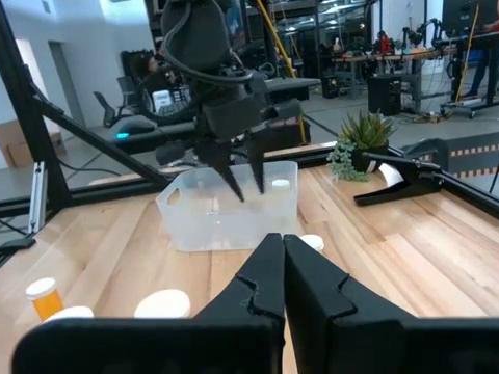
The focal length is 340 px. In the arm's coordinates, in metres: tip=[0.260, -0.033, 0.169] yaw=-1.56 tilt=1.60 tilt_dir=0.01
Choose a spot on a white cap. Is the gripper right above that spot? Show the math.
White cap: at (166, 304)
Spot straight below the gripper: below the image
Error right in the image ≈ -0.099 m
Error up in the image ≈ 0.133 m
Image right, in the arm's axes = (cos(yaw), sin(yaw)) = (cos(-1.56), sin(-1.56)) = (0.011, -1.000)
Image up, in the arm's axes = (-sin(yaw), cos(yaw)) = (1.000, 0.011)
Move = error right × image right + error up × image up = -0.099 × (0.011, -1.000) + 0.133 × (1.000, 0.011) = (0.132, 0.100) m
Goal = tip + move = (0.260, -0.033) + (0.132, 0.100) = (0.392, 0.067) m
Length of the move = √(0.132² + 0.100²) = 0.166 m
Lined up (within 0.02 m)? 0.166 ≥ 0.02, so no
